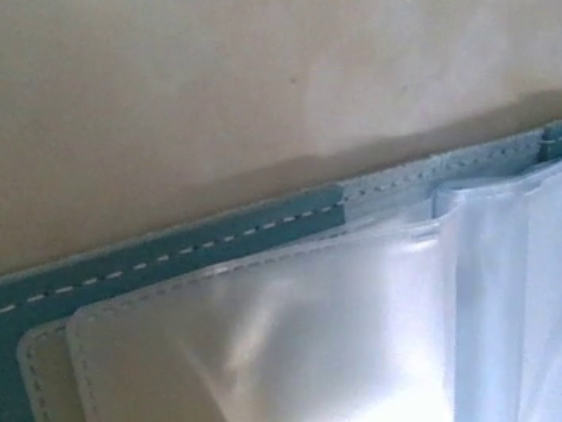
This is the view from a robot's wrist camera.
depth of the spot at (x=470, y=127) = 10.7 cm
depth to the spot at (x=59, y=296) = 7.1 cm
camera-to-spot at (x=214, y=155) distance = 8.1 cm
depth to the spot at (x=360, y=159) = 9.5 cm
